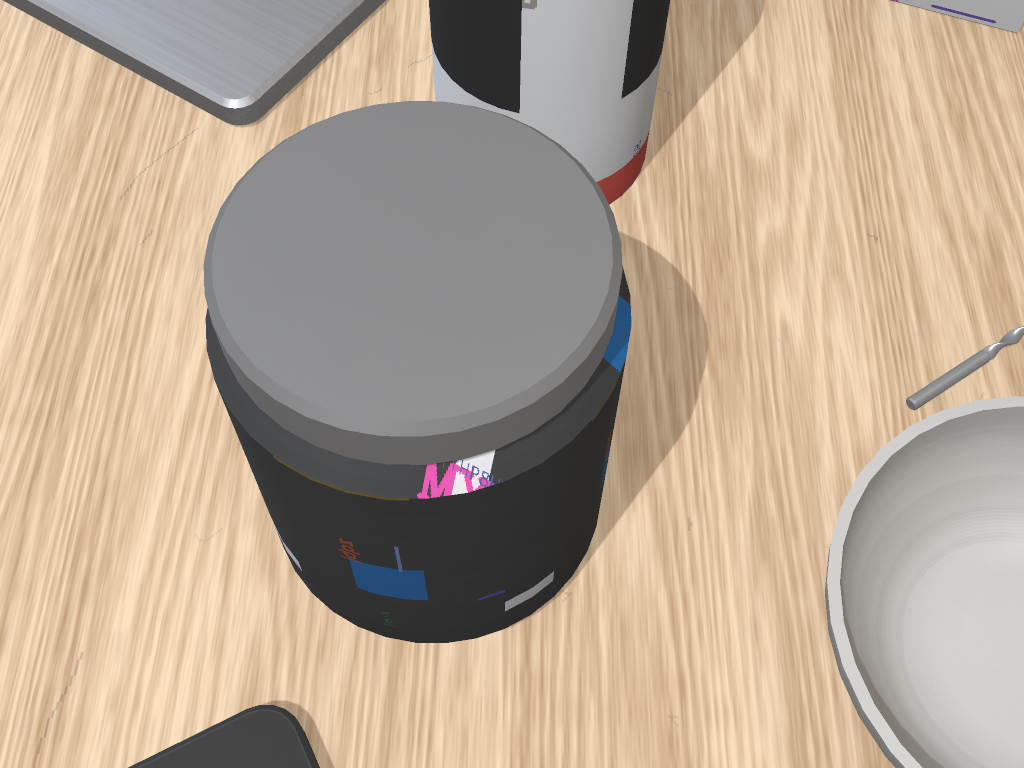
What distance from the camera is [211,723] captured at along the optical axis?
28.5 centimetres

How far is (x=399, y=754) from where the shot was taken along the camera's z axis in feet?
0.924

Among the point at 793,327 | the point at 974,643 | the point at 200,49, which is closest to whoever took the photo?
the point at 974,643

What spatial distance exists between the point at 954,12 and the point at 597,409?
27.4 cm

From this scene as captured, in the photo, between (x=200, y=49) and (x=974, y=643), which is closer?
(x=974, y=643)

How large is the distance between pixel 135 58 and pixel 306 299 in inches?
8.50

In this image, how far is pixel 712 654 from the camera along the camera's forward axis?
295 mm

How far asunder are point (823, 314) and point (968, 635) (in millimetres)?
104

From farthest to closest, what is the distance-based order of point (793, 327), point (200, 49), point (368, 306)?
point (200, 49) → point (793, 327) → point (368, 306)

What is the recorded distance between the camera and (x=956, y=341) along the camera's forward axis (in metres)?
0.345

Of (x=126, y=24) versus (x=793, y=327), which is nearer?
(x=793, y=327)

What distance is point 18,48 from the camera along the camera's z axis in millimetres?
405

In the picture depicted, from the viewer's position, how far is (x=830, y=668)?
29.4cm

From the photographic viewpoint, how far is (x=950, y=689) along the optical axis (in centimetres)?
28.7

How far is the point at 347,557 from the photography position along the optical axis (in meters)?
0.250

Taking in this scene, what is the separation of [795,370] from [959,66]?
0.145 meters

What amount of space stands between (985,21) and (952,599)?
225mm

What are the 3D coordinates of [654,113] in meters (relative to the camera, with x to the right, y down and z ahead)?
(0.048, -0.092, 0.392)

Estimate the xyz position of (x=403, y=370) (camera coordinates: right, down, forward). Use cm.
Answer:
(-2.0, -0.2, 20.8)

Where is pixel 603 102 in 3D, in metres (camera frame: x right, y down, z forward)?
(0.026, -0.080, 0.327)

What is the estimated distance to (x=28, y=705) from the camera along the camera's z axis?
0.287 m

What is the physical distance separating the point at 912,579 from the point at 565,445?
5.05 inches
